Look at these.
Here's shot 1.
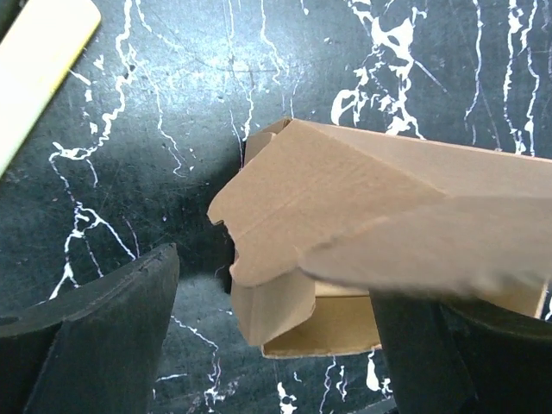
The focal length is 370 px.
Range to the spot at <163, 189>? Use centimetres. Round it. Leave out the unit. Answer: 19
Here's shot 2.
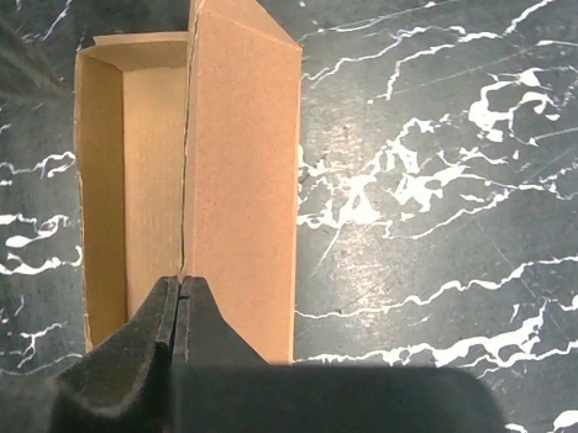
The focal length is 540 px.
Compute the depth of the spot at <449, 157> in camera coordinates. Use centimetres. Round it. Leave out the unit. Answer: 31
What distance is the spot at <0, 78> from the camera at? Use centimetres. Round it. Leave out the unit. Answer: 18
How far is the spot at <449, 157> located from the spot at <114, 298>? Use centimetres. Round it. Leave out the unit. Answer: 20
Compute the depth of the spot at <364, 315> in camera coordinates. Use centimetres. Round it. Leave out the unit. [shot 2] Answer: 32
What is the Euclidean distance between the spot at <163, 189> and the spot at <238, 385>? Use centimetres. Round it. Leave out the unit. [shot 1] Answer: 13
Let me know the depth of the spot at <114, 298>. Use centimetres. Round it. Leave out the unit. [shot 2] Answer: 30
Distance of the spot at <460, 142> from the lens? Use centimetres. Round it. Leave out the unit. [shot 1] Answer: 24
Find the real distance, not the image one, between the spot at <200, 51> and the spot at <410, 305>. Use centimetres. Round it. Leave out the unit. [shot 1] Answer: 15
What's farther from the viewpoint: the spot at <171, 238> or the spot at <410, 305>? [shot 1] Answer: spot at <171, 238>
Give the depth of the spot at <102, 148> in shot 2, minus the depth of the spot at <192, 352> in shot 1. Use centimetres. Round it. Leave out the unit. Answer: 7
